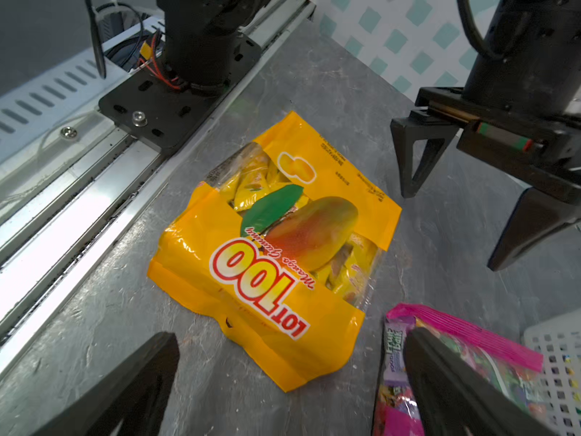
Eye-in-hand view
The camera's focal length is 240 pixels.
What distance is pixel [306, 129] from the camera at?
I'd estimate 21.2 cm.
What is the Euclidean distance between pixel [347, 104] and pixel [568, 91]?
I get 25.4 cm.
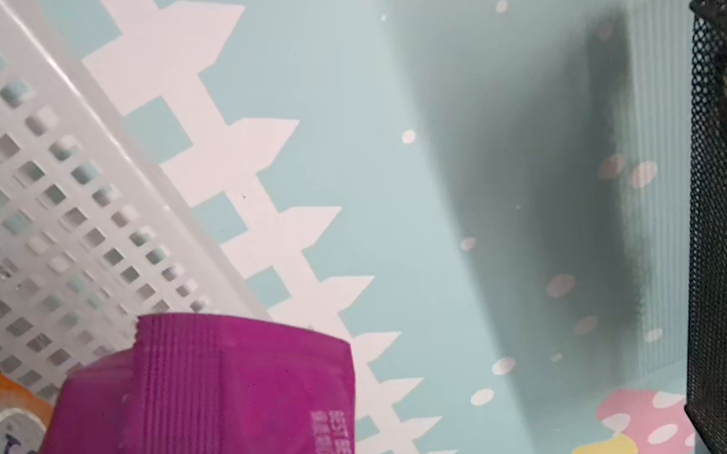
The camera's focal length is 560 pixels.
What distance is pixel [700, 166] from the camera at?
I'd estimate 33.8 cm.
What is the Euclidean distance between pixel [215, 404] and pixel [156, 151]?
I get 21.3 cm.
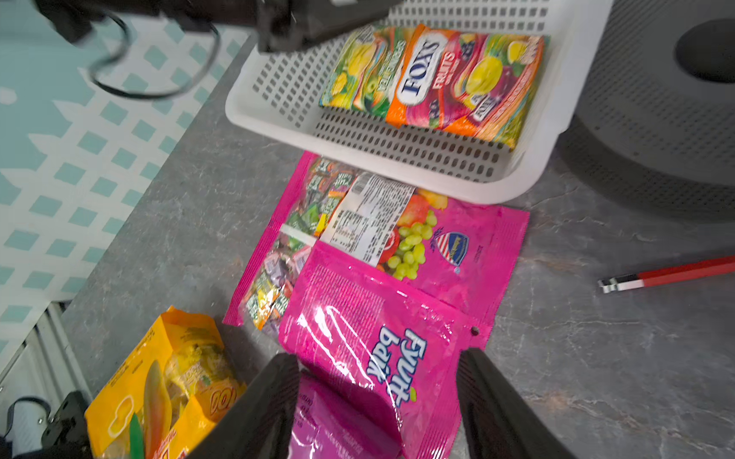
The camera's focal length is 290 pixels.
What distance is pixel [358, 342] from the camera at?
I'd estimate 26.6 cm.
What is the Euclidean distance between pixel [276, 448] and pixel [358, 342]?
I get 18.5 cm.
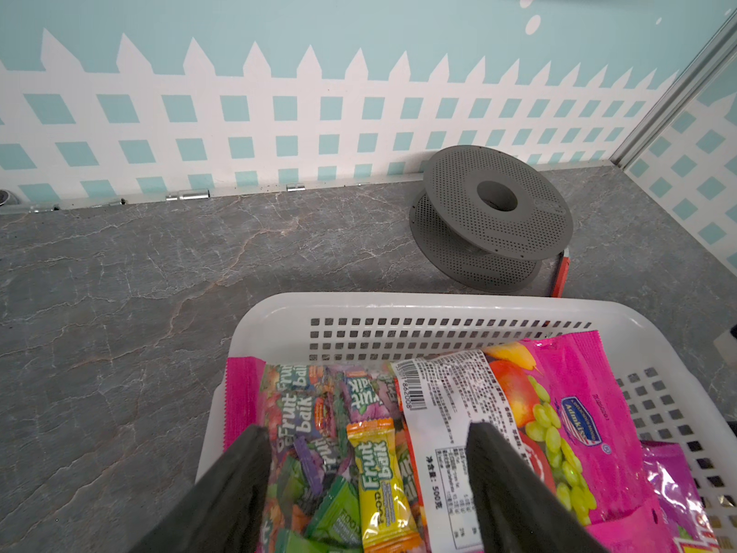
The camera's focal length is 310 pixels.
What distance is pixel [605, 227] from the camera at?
I'd estimate 51.8 cm.
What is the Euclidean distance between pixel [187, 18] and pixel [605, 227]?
I get 63.5 cm.
